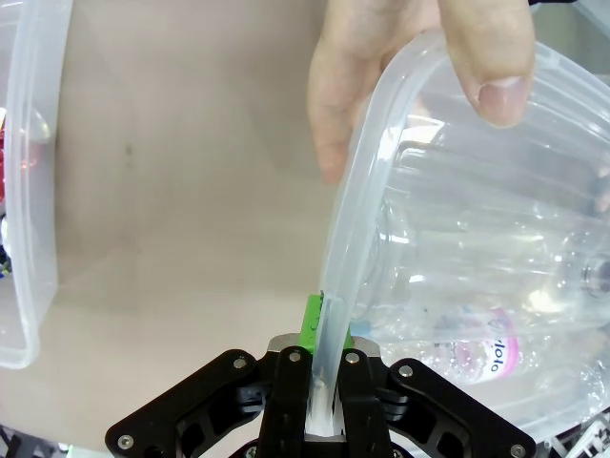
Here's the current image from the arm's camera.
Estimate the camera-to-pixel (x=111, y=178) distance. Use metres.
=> 0.263 meters.
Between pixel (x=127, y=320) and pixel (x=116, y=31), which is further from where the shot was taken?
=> Pixel (x=127, y=320).
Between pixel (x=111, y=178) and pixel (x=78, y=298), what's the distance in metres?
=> 0.131 meters.
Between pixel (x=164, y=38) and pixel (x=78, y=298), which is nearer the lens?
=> Pixel (x=164, y=38).
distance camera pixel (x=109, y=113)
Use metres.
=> 0.244 meters.
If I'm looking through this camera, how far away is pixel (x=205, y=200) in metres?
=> 0.285 meters.
